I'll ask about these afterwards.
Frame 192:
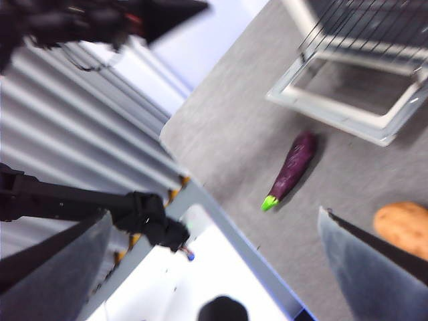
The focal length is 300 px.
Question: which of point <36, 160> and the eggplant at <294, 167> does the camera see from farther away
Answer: point <36, 160>

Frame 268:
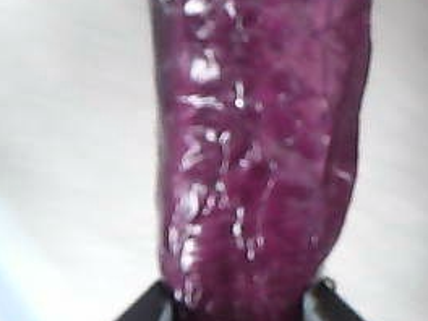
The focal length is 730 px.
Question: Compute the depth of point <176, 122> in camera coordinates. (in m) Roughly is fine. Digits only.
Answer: 0.11

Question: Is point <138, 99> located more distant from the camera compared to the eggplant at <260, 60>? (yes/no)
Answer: Yes.

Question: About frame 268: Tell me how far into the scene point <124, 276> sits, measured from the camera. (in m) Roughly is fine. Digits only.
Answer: 0.22

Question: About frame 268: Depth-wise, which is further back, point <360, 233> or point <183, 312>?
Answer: point <360, 233>

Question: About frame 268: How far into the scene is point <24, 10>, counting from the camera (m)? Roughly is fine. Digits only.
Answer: 0.24

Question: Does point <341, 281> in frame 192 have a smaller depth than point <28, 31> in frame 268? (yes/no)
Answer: Yes.

